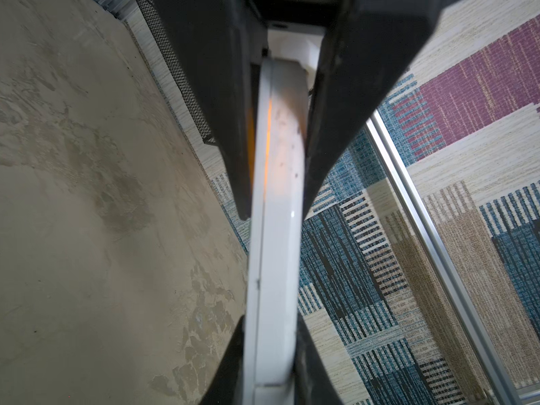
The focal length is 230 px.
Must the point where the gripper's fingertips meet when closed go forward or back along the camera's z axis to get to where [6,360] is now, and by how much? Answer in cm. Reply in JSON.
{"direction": "forward", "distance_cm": 5.2}

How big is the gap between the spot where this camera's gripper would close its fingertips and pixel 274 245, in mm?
46

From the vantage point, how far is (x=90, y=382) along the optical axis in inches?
7.10

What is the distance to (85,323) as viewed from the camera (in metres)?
0.194

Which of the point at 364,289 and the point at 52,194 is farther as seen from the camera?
the point at 364,289

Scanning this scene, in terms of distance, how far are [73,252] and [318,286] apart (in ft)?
1.679

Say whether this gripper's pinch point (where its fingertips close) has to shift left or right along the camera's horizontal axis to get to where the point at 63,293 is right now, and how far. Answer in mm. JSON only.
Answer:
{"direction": "left", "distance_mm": 170}

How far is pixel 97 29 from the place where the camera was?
411 mm

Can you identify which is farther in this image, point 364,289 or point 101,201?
point 364,289

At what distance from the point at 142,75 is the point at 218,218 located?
0.332 meters

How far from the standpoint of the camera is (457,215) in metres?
0.506

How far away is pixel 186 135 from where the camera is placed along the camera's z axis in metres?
0.573

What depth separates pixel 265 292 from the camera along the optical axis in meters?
0.067

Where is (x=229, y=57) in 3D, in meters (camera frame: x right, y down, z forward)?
(-0.010, -0.033, 0.055)

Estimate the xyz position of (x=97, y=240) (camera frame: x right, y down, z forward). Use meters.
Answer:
(-0.178, 0.037, 0.236)

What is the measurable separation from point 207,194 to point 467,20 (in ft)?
2.051

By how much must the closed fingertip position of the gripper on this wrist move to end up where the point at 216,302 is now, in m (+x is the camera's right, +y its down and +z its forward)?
(-0.084, 0.101, 0.274)

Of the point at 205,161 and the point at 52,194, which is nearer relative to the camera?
the point at 52,194

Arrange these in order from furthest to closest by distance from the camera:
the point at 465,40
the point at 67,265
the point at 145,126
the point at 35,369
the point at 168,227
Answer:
1. the point at 465,40
2. the point at 145,126
3. the point at 168,227
4. the point at 67,265
5. the point at 35,369

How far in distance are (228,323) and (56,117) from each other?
0.344 m

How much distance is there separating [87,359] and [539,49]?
811 mm

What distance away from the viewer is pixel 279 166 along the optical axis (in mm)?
69

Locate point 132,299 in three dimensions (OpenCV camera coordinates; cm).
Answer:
(-14.5, 9.6, 24.2)

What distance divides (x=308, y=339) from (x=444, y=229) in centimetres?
58.0

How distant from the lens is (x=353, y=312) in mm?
585

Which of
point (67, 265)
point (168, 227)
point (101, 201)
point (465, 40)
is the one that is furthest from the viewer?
point (465, 40)

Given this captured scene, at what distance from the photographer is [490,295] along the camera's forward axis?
520 mm
